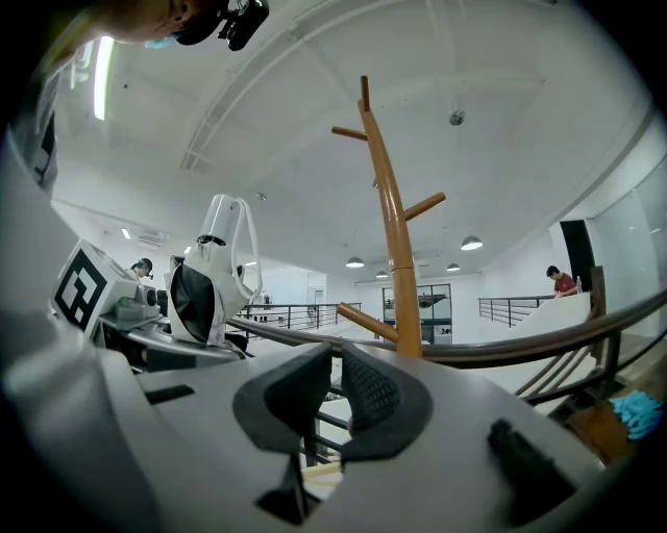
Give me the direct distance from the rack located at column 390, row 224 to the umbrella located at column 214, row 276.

22 centimetres

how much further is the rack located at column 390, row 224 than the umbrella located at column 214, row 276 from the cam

8 centimetres

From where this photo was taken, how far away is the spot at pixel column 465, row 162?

216 centimetres

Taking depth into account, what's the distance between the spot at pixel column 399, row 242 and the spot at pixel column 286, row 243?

455 centimetres

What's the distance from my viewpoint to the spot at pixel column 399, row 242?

20 centimetres

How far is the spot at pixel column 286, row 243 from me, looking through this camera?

444 centimetres

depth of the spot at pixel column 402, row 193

323 centimetres

